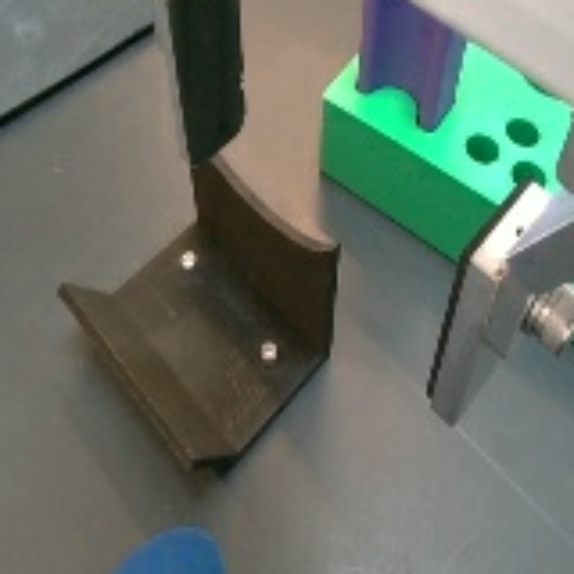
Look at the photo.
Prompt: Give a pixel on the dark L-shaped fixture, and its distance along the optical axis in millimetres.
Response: (217,328), 346 mm

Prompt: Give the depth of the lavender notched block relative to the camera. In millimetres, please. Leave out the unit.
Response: 362

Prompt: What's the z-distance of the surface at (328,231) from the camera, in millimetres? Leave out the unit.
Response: 395

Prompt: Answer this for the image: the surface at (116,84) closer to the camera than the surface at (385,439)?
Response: No

